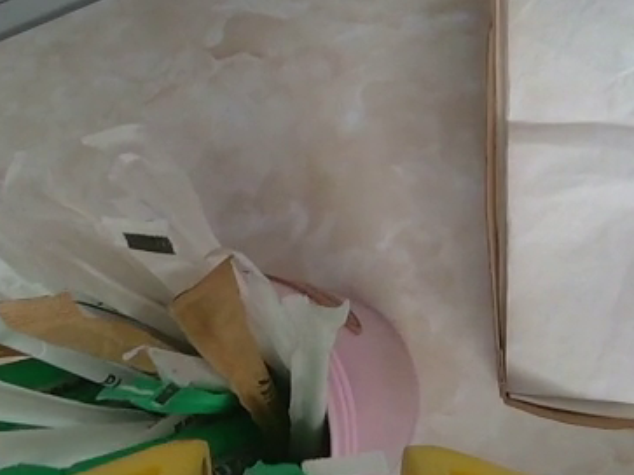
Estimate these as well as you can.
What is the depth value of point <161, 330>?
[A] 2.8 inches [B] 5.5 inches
B
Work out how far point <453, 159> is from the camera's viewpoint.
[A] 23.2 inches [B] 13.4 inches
B
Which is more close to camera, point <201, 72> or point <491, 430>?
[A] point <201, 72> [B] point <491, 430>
B
